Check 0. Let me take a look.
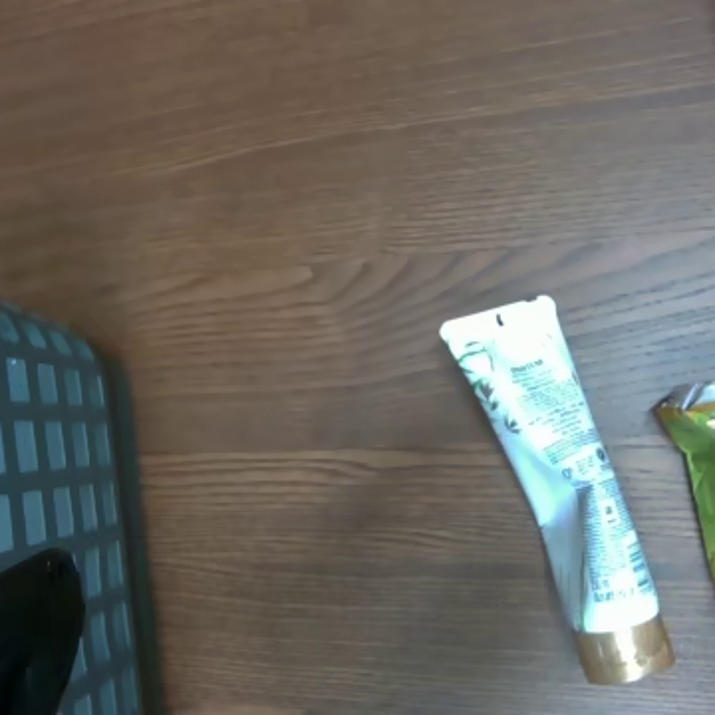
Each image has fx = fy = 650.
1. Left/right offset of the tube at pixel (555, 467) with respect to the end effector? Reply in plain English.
Close to 7.8cm right.
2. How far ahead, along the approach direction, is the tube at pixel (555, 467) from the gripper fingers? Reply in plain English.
Approx. 21.4cm.
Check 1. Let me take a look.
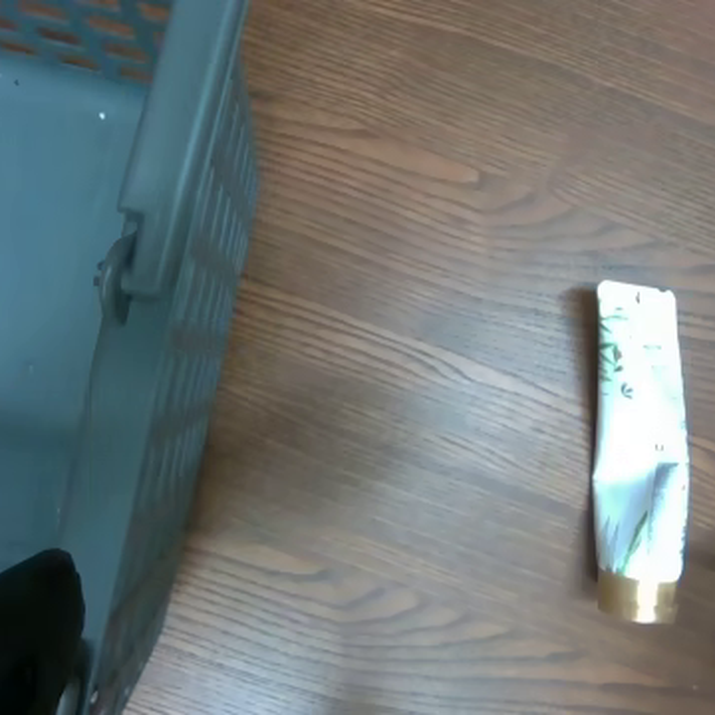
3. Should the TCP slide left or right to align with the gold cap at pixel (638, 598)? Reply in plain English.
Pretty sure it's right.
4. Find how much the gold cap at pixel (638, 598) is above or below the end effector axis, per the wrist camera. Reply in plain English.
That's 23.1cm down, gripper frame.
